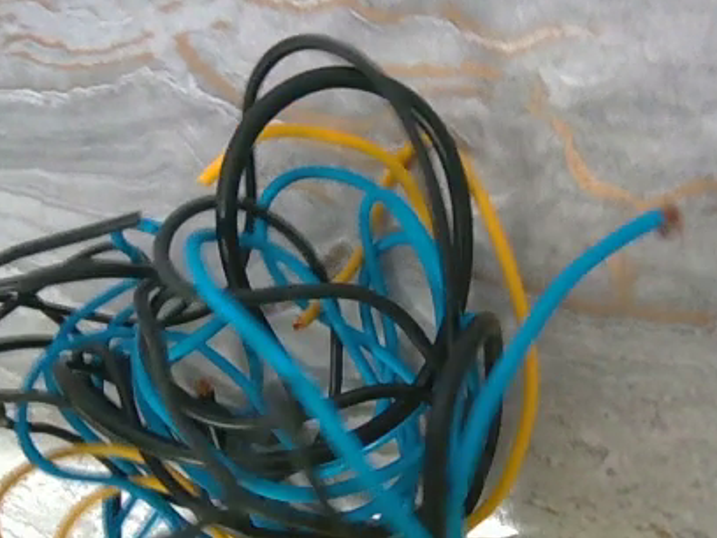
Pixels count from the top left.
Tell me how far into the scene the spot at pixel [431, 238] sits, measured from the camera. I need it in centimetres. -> About 9.8 cm.
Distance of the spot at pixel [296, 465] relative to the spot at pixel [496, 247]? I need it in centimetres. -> About 4.1 cm.
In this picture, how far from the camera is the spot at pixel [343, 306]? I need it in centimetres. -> About 11.3 cm.
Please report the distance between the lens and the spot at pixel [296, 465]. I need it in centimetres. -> About 9.3 cm.
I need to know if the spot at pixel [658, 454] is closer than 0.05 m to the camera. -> No.
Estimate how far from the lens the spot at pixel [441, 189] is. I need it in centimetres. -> About 10.0 cm.
